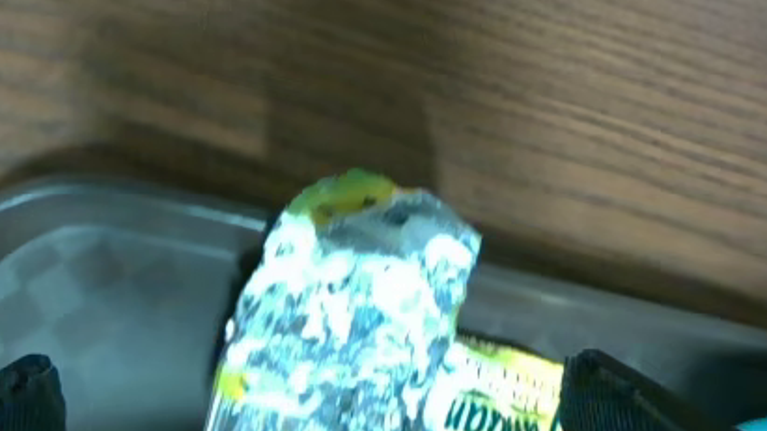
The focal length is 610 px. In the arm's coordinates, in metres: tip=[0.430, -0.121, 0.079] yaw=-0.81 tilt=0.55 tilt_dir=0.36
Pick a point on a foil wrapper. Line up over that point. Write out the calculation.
Foil wrapper: pixel (342, 327)
Where the gripper would land: (245, 315)
Gap right in the picture: about 0.024 m
Gap up in the picture: about -0.002 m
Picture right, in the arm's axes = (cos(yaw), sin(yaw)) = (cos(-0.81), sin(-0.81)) = (0.689, -0.724)
Picture up, in the arm's axes = (-sin(yaw), cos(yaw)) = (0.724, 0.689)
Move = gap right * picture right + gap up * picture up = 0.024 * (0.689, -0.724) + (-0.002) * (0.724, 0.689) = (0.015, -0.019) m
Goal = tip + move = (0.430, -0.121) + (0.015, -0.019) = (0.445, -0.140) m
Length of the move = sqrt(0.015^2 + (-0.019)^2) = 0.024 m
Lined up to begin with (within 0.02 m)? 0.024 >= 0.02, so no
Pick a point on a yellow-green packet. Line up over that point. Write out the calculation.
Yellow-green packet: pixel (491, 415)
Where the gripper would land: (245, 315)
Gap right in the picture: about 0.076 m
Gap up in the picture: about -0.034 m
Picture right, in the arm's axes = (cos(yaw), sin(yaw)) = (cos(-0.81), sin(-0.81)) = (0.689, -0.724)
Picture up, in the arm's axes = (-sin(yaw), cos(yaw)) = (0.724, 0.689)
Move = gap right * picture right + gap up * picture up = 0.076 * (0.689, -0.724) + (-0.034) * (0.724, 0.689) = (0.028, -0.078) m
Goal = tip + move = (0.430, -0.121) + (0.028, -0.078) = (0.458, -0.199) m
Length of the move = sqrt(0.028^2 + (-0.078)^2) = 0.083 m
Lined up to begin with (within 0.02 m)? 0.083 >= 0.02, so no
